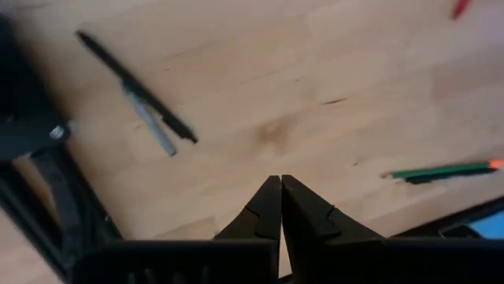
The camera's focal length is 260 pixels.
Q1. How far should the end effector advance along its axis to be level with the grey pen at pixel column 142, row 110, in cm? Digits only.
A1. 15.4

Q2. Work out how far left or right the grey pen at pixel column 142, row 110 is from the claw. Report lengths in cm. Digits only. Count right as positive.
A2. -12.2

